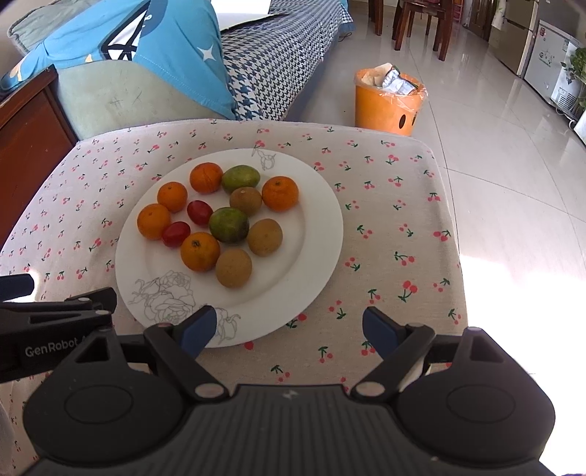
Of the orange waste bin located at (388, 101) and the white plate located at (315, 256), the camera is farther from the orange waste bin.
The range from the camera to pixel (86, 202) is 280 millimetres.
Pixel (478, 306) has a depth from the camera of 503 millimetres.
